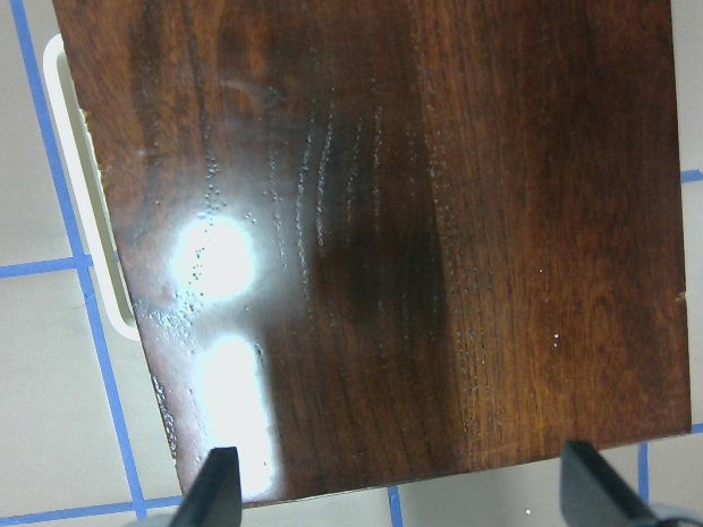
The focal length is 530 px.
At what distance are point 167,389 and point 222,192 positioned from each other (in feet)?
0.328

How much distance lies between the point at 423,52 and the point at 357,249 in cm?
9.0

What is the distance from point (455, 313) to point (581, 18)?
13.9cm

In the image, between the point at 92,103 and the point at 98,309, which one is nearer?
the point at 92,103

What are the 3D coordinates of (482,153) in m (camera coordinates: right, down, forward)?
(0.058, -0.049, 0.234)

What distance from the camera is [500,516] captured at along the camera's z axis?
0.506m

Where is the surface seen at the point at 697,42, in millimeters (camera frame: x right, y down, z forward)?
(287, -184, 433)

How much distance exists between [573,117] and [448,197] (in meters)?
0.064

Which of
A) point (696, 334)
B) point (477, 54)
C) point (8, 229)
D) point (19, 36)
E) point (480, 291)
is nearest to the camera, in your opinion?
point (477, 54)

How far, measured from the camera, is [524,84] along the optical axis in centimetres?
22.9

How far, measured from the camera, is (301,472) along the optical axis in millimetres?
263

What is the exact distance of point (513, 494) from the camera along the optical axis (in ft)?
1.649

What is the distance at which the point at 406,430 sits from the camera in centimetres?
26.0

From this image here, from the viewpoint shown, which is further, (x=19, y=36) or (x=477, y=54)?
(x=19, y=36)

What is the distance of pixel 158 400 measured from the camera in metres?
0.256

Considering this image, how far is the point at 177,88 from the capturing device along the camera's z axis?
8.97 inches

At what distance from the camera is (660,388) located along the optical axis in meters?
0.255

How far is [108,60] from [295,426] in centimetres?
18.7

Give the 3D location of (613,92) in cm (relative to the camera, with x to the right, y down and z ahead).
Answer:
(11.4, -7.5, 22.8)

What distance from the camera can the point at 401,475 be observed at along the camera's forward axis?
0.867ft

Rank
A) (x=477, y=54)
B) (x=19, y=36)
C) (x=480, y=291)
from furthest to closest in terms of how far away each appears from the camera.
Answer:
(x=19, y=36) → (x=480, y=291) → (x=477, y=54)

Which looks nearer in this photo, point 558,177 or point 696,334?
point 558,177

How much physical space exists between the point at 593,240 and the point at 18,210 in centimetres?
44.6
